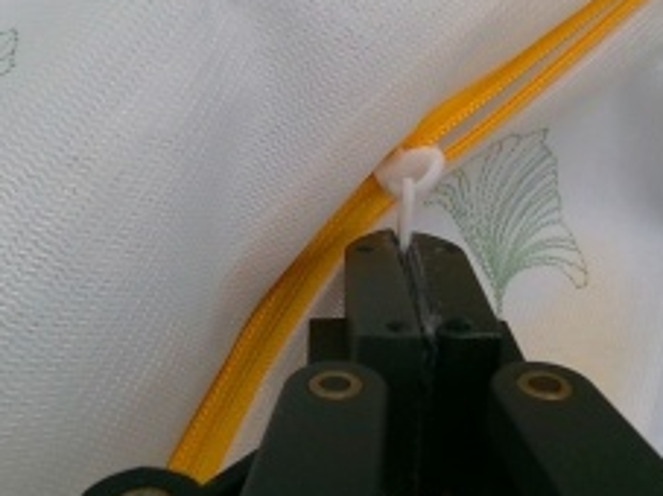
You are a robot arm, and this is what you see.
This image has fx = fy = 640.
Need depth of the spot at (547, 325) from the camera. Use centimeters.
14.8 centimeters
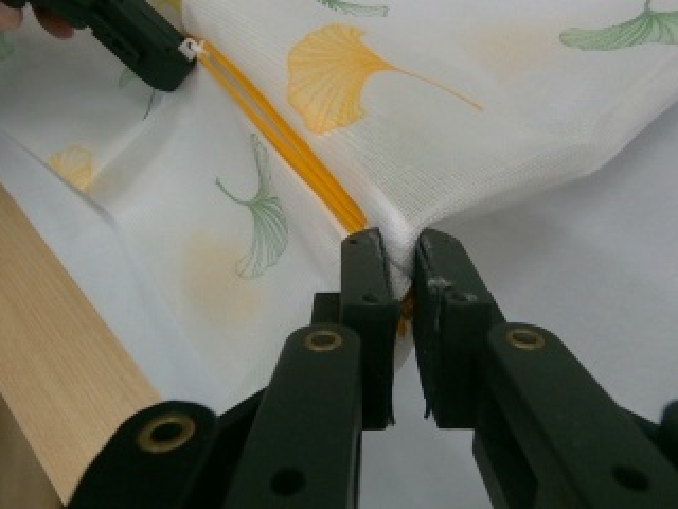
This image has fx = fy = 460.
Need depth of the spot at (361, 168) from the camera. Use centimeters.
12.2 centimeters
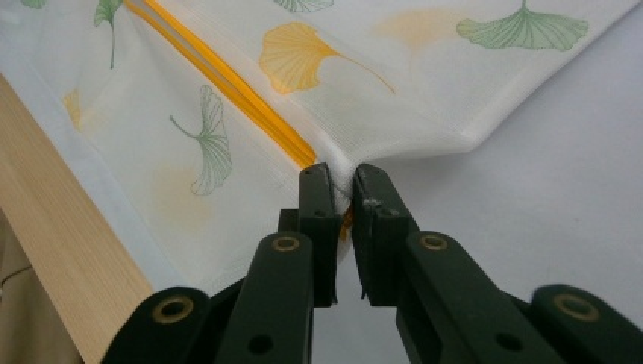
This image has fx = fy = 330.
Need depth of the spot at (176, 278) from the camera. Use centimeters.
17.6 centimeters
